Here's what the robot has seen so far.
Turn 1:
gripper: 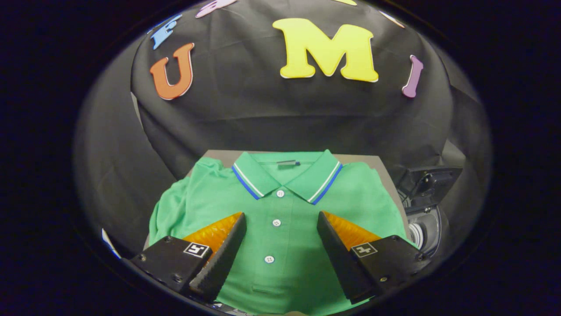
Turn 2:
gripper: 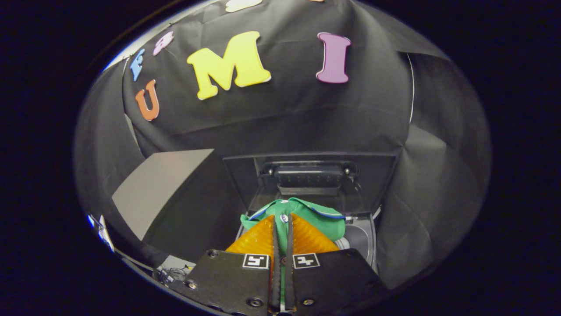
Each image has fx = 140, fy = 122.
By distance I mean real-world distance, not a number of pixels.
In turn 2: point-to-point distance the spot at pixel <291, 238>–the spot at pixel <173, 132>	93 cm.
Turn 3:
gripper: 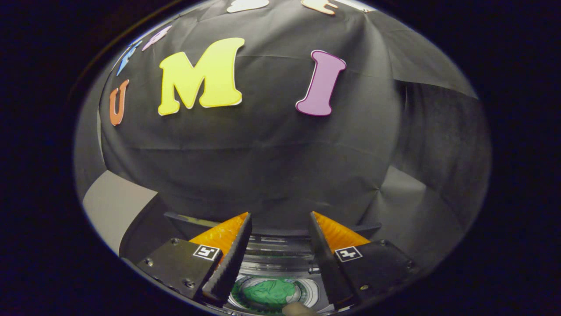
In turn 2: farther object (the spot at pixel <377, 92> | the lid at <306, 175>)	The spot at pixel <377, 92>.
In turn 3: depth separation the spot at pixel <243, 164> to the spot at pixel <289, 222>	24 cm.
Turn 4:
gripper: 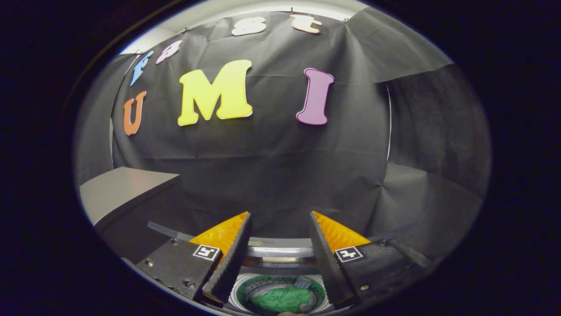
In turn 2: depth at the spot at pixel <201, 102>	54 cm.
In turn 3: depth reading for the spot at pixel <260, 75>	37 cm.
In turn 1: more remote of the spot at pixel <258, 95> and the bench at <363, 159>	The spot at pixel <258, 95>.
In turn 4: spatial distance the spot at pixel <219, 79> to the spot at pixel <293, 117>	38 cm.
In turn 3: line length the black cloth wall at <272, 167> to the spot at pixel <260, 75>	41 cm.
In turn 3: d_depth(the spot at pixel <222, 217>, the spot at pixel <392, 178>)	30 cm.
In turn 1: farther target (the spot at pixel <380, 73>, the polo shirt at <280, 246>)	The spot at pixel <380, 73>.
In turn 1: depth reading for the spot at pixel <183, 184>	19 cm.
